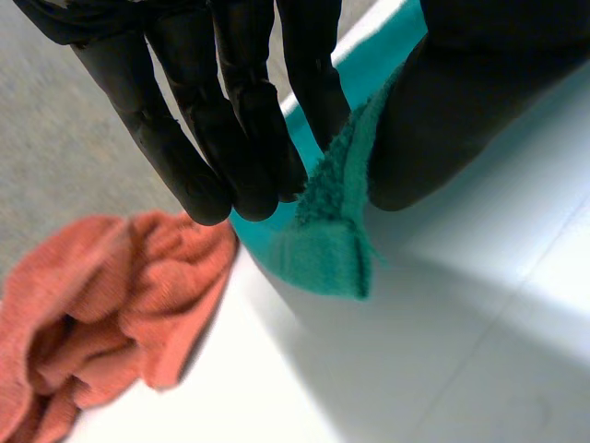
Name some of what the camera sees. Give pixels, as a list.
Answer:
- towel (324, 250)

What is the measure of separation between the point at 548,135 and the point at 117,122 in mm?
554

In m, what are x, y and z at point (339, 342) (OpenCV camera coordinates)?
(0.022, 0.059, 0.180)

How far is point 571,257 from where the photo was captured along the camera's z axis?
13.4 centimetres

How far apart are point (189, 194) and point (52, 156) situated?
0.526m

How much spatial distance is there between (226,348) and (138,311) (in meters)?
0.089

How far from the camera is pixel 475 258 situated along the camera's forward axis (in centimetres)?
15.8

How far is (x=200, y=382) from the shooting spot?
0.770ft

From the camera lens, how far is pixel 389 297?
0.576 ft

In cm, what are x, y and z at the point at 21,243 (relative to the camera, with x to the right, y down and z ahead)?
(-41.0, 2.8, 53.6)

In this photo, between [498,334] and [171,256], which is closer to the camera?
[498,334]

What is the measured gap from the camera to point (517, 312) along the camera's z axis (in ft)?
0.441

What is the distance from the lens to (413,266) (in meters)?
0.176

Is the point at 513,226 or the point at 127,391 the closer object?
the point at 513,226

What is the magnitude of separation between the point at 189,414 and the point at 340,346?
112 mm

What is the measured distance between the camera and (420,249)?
7.06 inches

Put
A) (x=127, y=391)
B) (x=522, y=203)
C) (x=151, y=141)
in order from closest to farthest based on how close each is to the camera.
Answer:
(x=151, y=141), (x=522, y=203), (x=127, y=391)

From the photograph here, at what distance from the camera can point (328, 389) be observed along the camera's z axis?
0.548 feet
